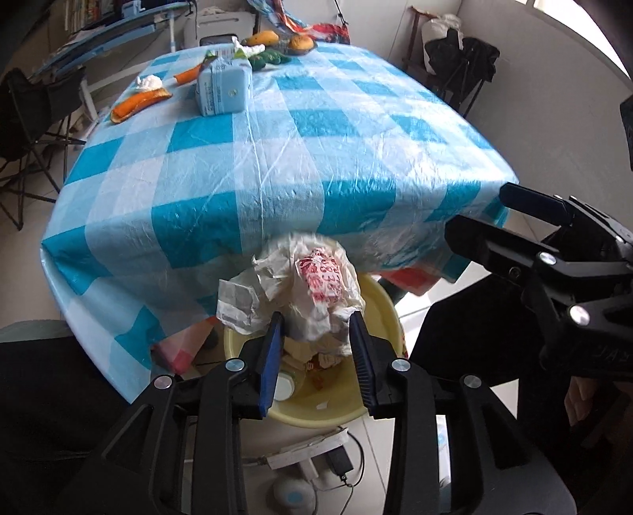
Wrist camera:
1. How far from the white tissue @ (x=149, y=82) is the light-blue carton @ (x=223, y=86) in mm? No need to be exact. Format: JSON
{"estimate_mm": 163}
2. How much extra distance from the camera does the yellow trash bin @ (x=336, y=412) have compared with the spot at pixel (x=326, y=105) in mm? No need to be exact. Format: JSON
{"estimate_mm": 37}
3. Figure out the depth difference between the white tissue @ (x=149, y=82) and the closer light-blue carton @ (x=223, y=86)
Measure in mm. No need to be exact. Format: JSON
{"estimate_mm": 38}
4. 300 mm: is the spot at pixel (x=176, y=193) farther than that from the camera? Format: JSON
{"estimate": false}
